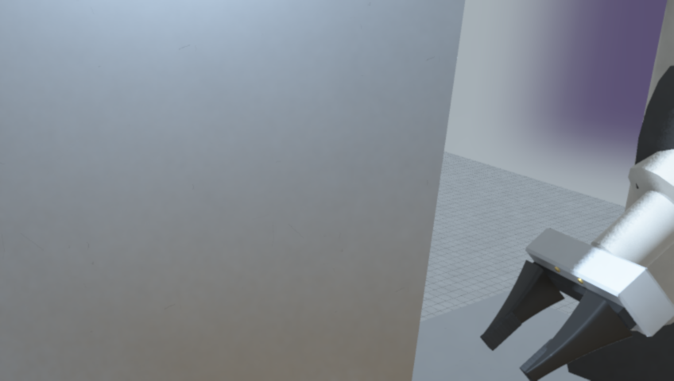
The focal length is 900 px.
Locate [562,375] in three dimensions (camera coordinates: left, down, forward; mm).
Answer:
(-303, 248, 1204)

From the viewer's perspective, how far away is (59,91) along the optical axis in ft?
1.488

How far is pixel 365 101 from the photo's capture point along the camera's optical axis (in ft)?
1.718

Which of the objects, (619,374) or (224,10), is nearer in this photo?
(224,10)

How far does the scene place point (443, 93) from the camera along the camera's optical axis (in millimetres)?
543

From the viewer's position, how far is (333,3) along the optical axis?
498mm

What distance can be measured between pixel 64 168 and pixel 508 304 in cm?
36.8

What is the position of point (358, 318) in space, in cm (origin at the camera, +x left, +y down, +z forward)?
(-1.3, 8.1, 56.8)

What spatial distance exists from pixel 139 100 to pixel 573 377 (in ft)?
2.932

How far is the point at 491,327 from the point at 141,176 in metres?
0.321

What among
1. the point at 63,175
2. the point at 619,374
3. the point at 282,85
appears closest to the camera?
the point at 63,175

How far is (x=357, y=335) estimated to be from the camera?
571 mm

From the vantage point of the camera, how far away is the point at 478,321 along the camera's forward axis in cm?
134.9

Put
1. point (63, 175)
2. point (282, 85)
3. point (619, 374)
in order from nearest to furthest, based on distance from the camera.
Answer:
point (63, 175) < point (282, 85) < point (619, 374)

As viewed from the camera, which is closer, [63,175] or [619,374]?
[63,175]

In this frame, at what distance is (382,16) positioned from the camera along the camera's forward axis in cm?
51.2

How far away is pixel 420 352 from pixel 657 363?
0.396 meters

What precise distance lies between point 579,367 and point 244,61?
608mm

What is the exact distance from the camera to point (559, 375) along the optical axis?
1.201 m

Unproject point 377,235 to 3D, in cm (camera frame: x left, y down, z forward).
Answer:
(-2.5, 2.8, 55.5)

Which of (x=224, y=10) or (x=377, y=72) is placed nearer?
(x=224, y=10)

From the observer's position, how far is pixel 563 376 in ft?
3.937

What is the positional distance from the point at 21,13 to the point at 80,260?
0.441 ft
